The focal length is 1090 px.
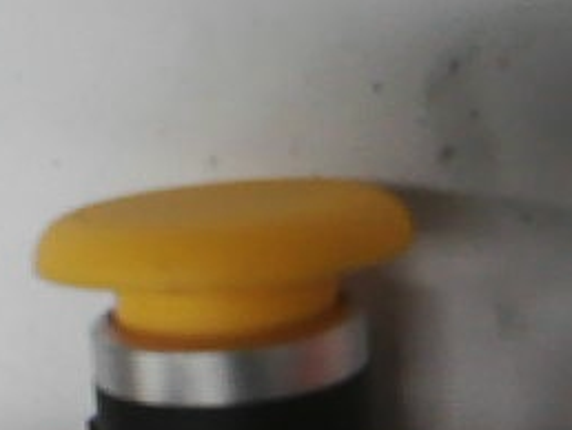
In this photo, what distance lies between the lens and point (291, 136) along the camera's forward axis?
12.7cm

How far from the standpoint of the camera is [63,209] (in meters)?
0.132

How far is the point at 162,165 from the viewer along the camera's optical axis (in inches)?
5.10

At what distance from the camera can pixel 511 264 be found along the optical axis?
12.5 cm

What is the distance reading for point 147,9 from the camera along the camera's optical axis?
0.128 metres

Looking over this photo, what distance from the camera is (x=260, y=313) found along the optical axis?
0.332 feet

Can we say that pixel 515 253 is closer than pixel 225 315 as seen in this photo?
No

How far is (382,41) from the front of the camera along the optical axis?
125mm

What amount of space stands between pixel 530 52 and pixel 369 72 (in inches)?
0.68

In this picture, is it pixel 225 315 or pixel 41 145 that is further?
pixel 41 145

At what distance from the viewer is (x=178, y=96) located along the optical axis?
0.422 ft

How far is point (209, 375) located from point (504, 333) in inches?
1.59

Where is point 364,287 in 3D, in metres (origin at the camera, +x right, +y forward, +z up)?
(0.009, 0.128, -0.008)

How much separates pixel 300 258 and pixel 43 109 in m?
0.048

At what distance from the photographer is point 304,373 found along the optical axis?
102mm

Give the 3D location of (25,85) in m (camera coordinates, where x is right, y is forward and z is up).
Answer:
(-0.031, 0.131, 0.016)

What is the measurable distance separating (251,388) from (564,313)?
0.042 meters

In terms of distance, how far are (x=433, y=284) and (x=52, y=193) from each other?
0.047m

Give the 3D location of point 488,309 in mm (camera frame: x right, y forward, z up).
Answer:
(23, 126, -11)

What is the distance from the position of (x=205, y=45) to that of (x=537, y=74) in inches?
1.46
